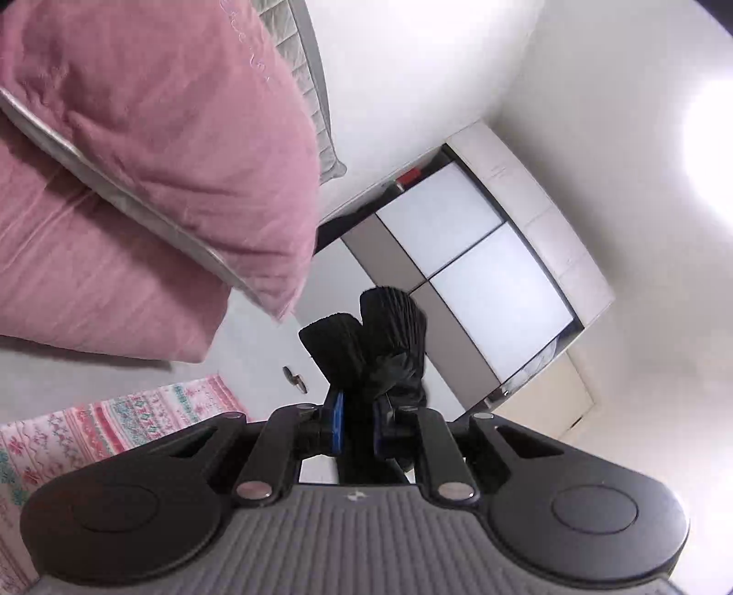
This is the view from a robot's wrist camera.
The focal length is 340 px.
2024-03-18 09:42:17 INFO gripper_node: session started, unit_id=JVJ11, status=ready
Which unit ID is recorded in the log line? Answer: The unit ID is JVJ11.
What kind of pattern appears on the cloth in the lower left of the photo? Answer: The cloth bears bands of decorative motifs in red, pink and teal on a whitish background.
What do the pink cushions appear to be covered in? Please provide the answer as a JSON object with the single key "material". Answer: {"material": "soft, velvety fabric"}
The spot at pixel (511, 346) is how far from the camera, in metres? Roughly is fine. Leave out the unit. Answer: 2.1
In this picture, how far from the camera is the spot at pixel (576, 395), in metres? Roughly is fine. Leave out the unit. Answer: 2.5
In this picture, how far from the camera is the spot at pixel (458, 377), in metres? Roughly is fine. Leave out the unit. Answer: 2.1
How far is the patterned blanket seen at (92, 426) from me, looking through this camera, in metres? Roughly is fine. Leave out the unit. Answer: 0.2
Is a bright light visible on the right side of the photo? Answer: Yes, a bright light is visible on the right side of the photo.
